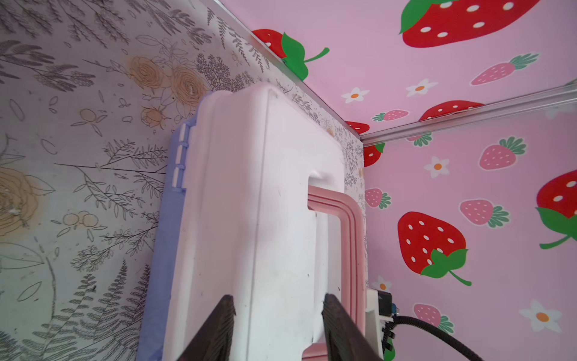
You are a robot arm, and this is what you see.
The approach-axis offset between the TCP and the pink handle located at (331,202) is 0.07 m.
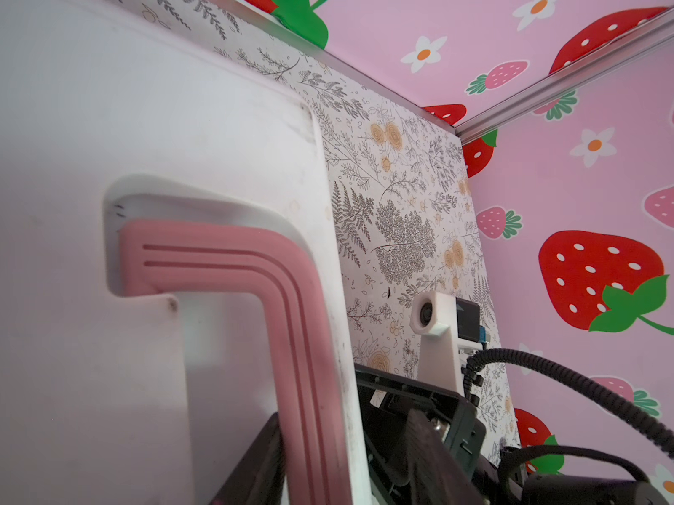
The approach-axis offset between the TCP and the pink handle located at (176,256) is 0.01 m.
